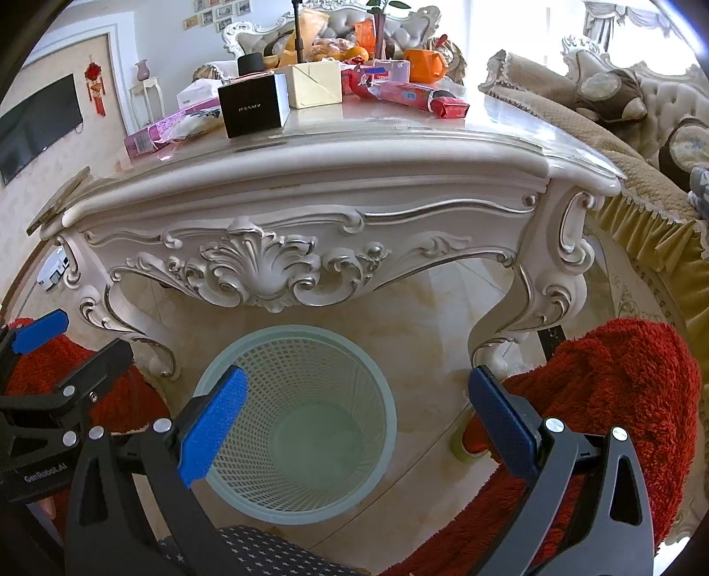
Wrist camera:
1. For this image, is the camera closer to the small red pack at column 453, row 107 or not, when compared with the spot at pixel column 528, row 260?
Yes.
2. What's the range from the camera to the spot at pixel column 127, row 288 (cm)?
73.5 centimeters.
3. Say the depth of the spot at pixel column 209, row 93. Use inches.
16.8 inches.
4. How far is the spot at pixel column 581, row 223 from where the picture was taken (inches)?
8.5 inches.
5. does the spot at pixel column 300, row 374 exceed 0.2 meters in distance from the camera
Yes.
